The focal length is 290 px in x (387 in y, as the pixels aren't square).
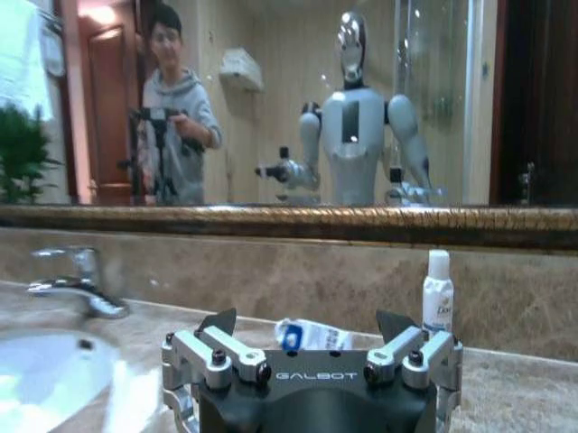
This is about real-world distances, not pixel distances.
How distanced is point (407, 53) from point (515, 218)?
1.317m

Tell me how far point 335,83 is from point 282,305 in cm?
136.2

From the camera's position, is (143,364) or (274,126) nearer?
(143,364)

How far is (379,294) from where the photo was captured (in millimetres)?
531

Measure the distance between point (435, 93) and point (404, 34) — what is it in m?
0.291

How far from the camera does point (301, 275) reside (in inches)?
22.79

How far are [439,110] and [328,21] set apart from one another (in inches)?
29.61

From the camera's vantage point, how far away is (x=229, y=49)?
1752 millimetres

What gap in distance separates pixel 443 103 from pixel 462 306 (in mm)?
1247

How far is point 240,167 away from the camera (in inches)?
71.39

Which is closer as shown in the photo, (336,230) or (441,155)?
(336,230)

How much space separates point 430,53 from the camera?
4.920 ft

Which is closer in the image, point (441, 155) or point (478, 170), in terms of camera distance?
point (478, 170)

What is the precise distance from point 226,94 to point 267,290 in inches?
52.97

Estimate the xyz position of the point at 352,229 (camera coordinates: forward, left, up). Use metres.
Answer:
(0.532, -0.110, -0.009)

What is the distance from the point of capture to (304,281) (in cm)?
57.8

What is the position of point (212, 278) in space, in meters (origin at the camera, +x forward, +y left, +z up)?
(0.649, 0.175, -0.092)

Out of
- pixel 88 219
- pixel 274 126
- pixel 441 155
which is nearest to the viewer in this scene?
pixel 88 219

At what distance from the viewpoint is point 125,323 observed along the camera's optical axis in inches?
24.49

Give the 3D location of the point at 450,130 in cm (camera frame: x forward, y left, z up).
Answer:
(148.1, -80.3, 35.2)

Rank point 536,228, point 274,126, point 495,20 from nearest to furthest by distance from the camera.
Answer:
point 536,228
point 495,20
point 274,126

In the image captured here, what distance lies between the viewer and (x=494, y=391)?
15.67 inches

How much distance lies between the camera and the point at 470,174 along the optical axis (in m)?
0.982
